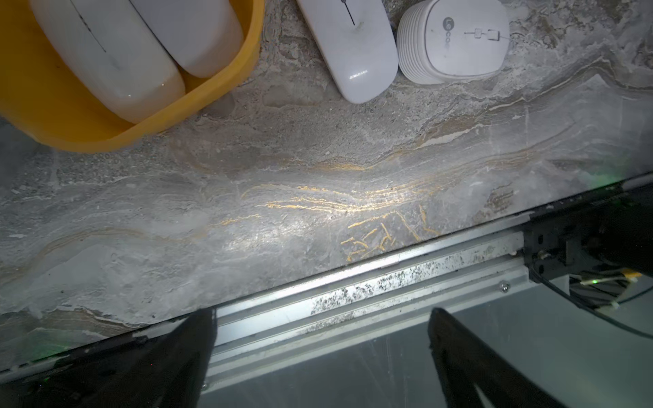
Q1. relative position of the long white mouse near 350,24 wrt fingertips in gripper coords
In centimeters, please. A rough figure will do.
A1. 2 cm to the right / 12 cm up / 15 cm forward

